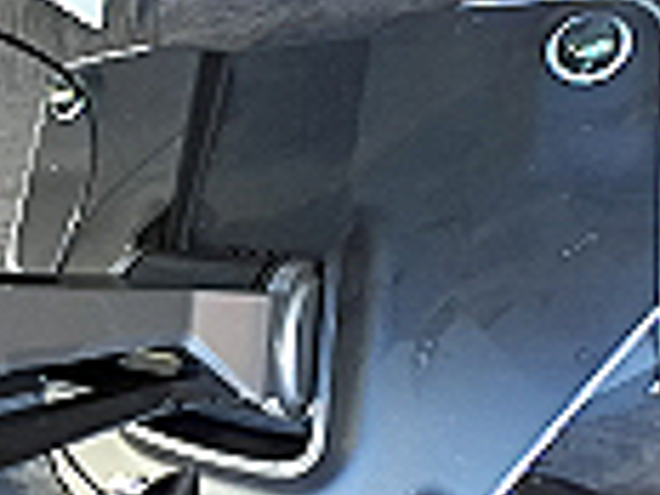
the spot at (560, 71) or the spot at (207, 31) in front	the spot at (560, 71)
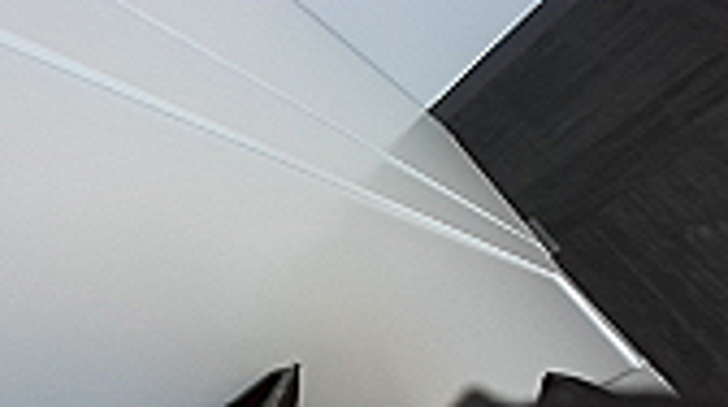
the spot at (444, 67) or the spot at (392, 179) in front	the spot at (392, 179)
